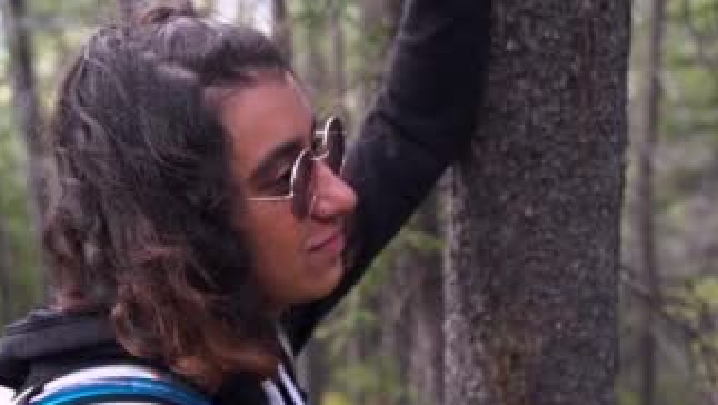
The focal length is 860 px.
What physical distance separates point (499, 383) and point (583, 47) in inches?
32.8

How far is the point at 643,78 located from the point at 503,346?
11.1m

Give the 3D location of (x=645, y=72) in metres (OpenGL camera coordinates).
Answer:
(3.85, 1.74, -11.42)

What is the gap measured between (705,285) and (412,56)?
8146mm

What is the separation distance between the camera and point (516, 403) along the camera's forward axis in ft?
6.84

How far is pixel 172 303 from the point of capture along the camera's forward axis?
1425mm

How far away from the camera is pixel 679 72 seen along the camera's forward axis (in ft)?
47.9

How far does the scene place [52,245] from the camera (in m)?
1.60

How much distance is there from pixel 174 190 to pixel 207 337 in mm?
253

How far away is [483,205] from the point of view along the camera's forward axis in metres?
2.08

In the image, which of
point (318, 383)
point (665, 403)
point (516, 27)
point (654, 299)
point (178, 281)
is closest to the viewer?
point (178, 281)

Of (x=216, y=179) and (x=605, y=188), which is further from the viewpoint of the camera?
(x=605, y=188)

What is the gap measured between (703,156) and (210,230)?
1655cm

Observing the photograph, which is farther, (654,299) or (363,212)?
(654,299)

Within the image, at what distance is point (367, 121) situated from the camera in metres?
2.25

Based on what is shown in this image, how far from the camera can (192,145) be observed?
4.79 ft

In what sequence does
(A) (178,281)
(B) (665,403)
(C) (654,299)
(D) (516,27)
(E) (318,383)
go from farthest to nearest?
(B) (665,403), (E) (318,383), (C) (654,299), (D) (516,27), (A) (178,281)

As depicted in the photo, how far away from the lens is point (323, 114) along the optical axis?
4045 millimetres

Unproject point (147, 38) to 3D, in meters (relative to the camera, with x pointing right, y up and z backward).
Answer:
(-0.38, 0.29, -1.57)

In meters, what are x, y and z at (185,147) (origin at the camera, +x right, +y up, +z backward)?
(-0.29, 0.09, -1.46)

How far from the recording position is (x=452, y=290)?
7.24ft

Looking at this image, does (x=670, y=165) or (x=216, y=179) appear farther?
(x=670, y=165)

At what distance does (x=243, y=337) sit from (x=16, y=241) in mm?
24936
